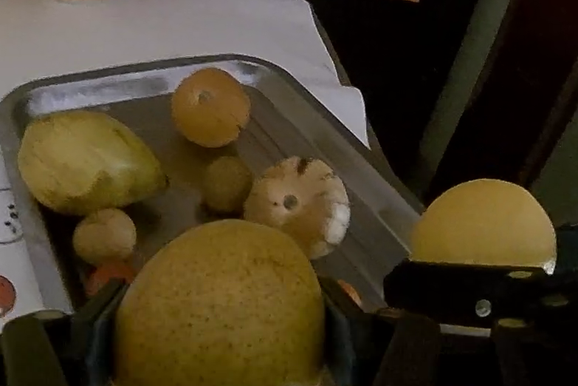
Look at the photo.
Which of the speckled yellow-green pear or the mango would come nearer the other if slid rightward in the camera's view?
The mango.
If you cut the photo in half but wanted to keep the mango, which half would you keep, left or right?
Left.
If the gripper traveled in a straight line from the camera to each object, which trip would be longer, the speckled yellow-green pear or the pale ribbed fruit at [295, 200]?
The pale ribbed fruit.
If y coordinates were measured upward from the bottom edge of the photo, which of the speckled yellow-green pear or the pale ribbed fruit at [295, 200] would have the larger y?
The pale ribbed fruit.
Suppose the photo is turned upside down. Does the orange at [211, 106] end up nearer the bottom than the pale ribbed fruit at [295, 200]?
Yes.
